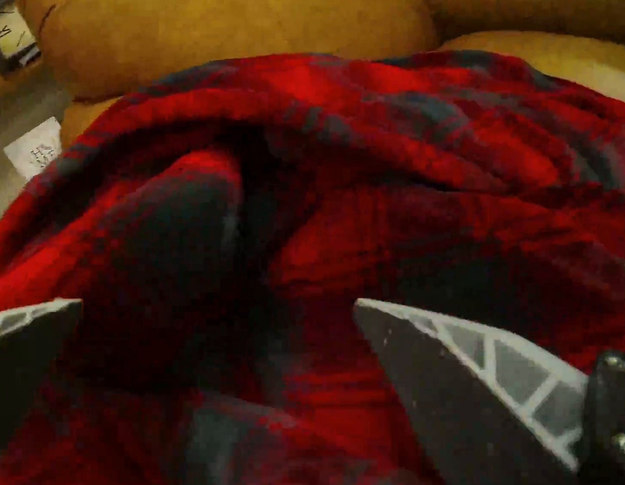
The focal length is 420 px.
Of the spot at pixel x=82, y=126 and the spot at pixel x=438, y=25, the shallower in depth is the spot at pixel x=82, y=126.
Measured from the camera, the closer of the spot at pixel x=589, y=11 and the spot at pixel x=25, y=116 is the spot at pixel x=589, y=11.
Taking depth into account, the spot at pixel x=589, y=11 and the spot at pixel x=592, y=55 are 0.120 m apart.
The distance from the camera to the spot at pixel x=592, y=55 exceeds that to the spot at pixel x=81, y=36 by 0.104 m.
